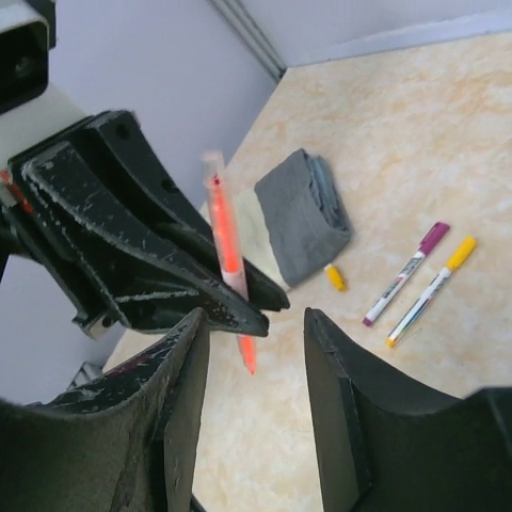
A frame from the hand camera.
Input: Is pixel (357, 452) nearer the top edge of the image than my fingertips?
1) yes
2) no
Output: 2)
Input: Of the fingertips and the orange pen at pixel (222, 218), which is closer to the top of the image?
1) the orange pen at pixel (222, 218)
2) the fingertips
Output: 1)
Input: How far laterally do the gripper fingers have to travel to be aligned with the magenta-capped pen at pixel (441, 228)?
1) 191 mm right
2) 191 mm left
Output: 1)
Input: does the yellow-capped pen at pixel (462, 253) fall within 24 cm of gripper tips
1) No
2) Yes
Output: 1)
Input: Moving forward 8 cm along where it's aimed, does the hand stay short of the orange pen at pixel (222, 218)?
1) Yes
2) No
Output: 2)
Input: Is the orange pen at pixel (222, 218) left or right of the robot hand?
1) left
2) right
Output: 1)
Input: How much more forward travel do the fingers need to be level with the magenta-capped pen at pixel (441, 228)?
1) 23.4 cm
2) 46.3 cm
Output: 1)
